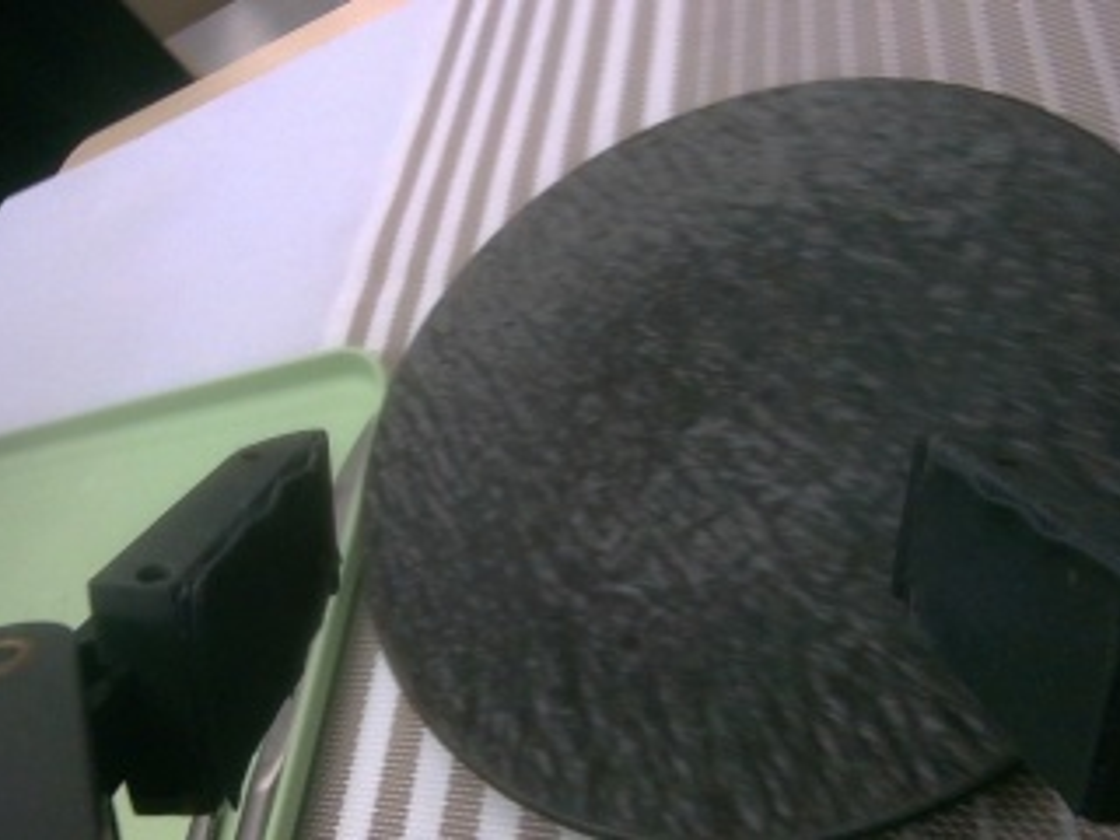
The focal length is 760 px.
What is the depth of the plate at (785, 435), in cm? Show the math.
Actual span ≈ 19.5 cm
Edge pixels: (481, 774), (1102, 142)
Span in the image = sqrt((1102 - 481)^2 + (774 - 142)^2) = 886 px
Depth = focal length * actual span / span in the image = 760 * 19.5 / 886 = 16.7 cm
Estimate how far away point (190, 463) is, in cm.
32.0
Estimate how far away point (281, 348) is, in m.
0.33
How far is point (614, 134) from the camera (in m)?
0.29
